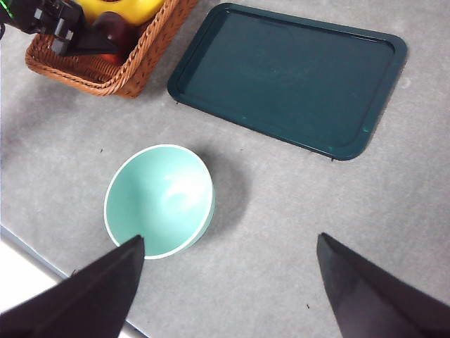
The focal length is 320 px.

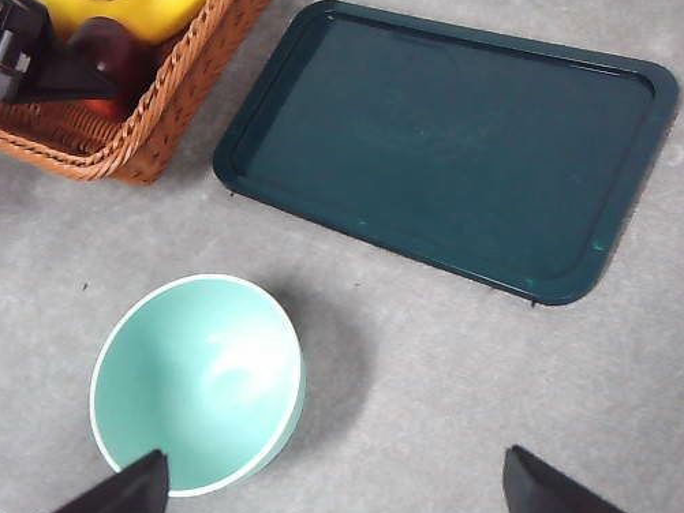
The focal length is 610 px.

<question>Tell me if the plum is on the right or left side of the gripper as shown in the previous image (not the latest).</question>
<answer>left</answer>
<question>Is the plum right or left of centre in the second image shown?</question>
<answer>left</answer>
